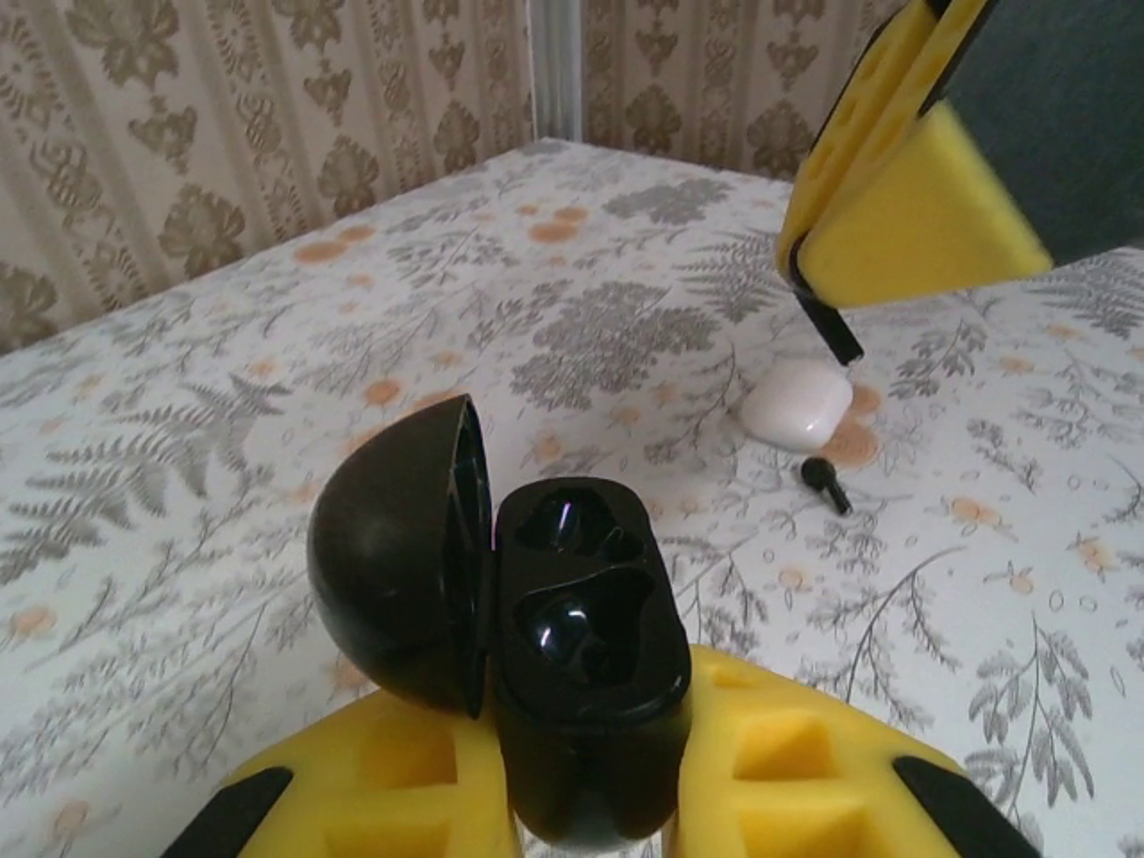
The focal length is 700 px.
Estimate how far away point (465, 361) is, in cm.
40.8
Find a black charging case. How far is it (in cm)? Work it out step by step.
Position in the image: (542, 606)
Edge pixels: (359, 449), (680, 755)
Size in pixels = √((680 − 359)² + (755 − 449)²) = 443 px
Physical size ≈ 4.7 cm
Depth = focal length × physical size ÷ size in pixels = 700 × 4.7 ÷ 443 = 7.4 cm
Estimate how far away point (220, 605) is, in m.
0.271
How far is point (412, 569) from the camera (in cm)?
6.2
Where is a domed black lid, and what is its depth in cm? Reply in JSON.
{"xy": [403, 517], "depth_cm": 6.7}
